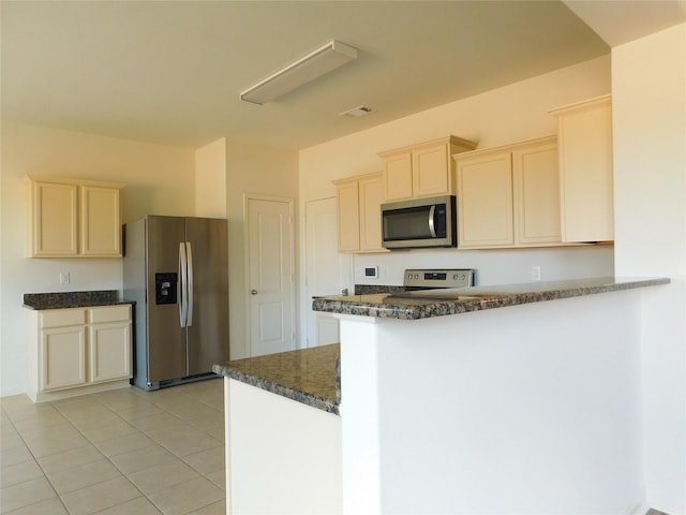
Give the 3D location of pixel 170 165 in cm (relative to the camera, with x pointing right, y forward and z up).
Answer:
(-202, 533, 108)

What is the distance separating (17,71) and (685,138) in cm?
411

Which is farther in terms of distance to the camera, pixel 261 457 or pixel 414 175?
pixel 414 175

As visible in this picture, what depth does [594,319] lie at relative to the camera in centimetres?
182

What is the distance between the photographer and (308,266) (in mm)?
5566

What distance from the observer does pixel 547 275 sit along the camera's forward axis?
3.42 metres

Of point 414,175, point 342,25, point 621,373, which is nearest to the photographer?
point 621,373

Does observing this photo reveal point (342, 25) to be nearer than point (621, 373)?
No

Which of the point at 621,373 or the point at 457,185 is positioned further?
the point at 457,185

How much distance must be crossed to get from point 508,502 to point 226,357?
3.96m

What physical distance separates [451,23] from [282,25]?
101 centimetres

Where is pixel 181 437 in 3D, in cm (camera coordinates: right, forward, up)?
(-113, 317, -126)

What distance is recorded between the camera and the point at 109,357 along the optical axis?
4375 millimetres

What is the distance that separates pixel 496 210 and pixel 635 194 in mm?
1240

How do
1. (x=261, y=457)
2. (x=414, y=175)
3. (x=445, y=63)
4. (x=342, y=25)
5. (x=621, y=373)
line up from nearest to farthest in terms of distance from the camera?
(x=261, y=457)
(x=621, y=373)
(x=342, y=25)
(x=445, y=63)
(x=414, y=175)

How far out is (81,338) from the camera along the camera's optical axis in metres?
4.22

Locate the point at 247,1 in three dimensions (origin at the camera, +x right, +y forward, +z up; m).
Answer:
(-0.52, 2.44, 1.37)

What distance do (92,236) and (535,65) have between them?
4193 millimetres

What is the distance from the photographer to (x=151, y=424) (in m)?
3.44

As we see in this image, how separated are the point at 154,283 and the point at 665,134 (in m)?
4.09

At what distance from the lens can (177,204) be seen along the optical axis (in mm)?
5375

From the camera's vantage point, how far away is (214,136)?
4.98 metres

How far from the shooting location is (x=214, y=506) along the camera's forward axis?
2.26 meters
